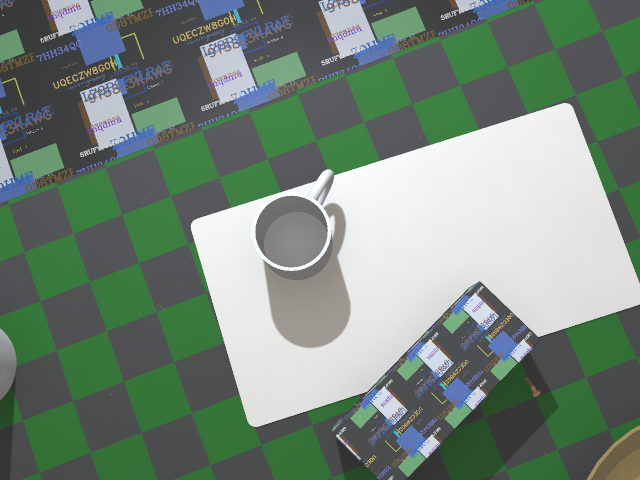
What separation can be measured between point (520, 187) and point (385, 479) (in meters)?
0.31

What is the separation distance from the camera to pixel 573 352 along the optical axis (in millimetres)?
770

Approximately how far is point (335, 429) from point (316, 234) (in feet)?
0.63

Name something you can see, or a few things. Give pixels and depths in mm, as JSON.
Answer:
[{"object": "mug", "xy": [295, 231], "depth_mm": 790}]

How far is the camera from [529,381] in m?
0.76

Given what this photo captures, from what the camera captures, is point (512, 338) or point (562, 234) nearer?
point (512, 338)

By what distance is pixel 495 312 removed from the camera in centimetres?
70.8

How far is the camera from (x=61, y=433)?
773 millimetres

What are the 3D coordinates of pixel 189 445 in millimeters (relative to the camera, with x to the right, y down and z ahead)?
(-124, 195, 768)

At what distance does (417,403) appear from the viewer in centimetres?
69.8

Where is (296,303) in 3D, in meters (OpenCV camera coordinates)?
(-0.023, 0.061, 0.783)

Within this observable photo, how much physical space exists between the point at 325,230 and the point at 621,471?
35.5cm

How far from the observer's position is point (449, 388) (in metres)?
0.70

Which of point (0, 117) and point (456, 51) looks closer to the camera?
point (456, 51)

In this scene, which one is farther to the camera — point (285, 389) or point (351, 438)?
point (285, 389)

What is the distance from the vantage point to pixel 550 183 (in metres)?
0.79

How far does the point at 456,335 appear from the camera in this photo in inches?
27.79

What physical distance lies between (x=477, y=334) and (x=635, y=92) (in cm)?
30.6
